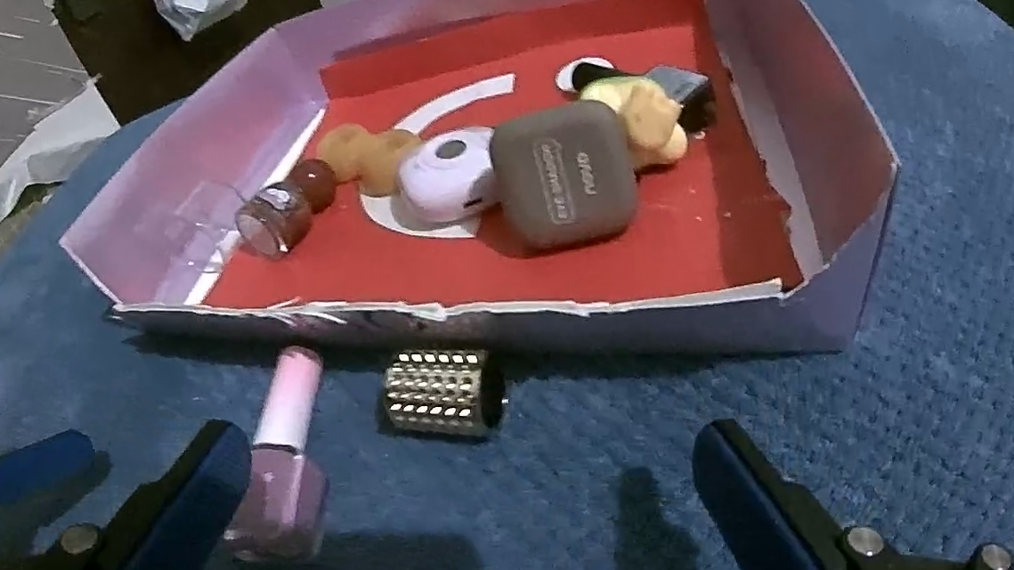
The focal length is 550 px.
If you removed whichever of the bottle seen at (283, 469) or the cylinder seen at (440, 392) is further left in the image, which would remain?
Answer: the cylinder
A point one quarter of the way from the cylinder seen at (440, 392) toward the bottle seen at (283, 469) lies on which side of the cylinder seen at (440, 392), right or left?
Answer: left
